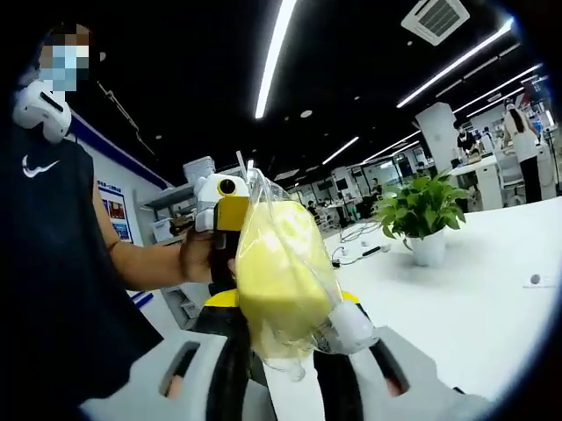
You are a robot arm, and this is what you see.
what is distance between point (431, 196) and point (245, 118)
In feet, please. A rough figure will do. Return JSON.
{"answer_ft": 10}
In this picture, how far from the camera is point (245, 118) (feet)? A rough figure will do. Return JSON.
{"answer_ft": 9}
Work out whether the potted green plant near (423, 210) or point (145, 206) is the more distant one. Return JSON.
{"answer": "point (145, 206)"}
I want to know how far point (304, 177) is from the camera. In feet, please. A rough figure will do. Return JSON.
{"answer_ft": 20}
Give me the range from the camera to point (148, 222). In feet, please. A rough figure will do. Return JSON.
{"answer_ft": 7}
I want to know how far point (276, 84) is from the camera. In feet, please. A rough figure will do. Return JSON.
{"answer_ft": 7}
